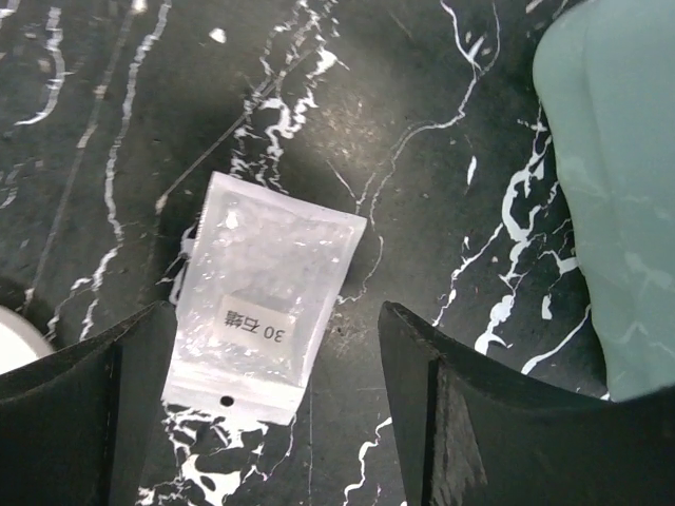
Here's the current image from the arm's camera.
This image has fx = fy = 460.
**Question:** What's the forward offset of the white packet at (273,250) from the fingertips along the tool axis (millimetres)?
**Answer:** 32 millimetres

